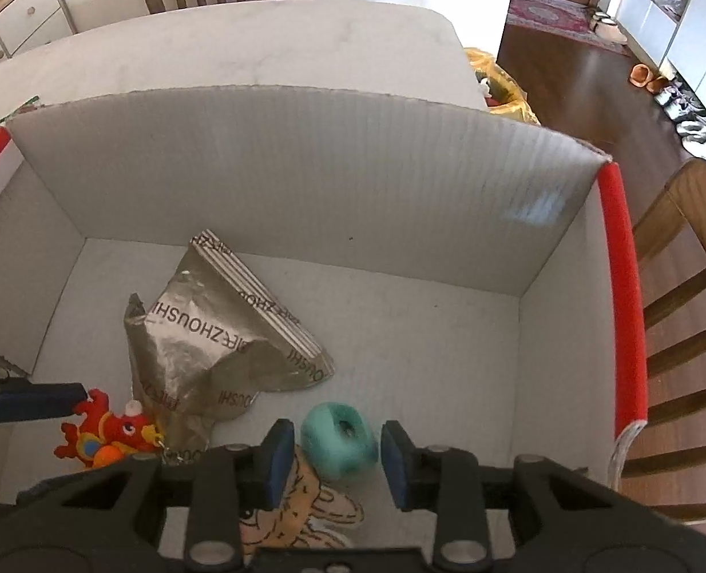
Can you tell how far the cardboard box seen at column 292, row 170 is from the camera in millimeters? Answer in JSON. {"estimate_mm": 174}
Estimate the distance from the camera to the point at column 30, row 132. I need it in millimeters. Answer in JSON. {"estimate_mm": 159}
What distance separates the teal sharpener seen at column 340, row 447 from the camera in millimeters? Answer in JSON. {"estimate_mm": 164}
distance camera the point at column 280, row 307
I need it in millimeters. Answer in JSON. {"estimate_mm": 202}
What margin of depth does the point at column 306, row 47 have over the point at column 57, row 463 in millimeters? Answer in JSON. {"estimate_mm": 174}
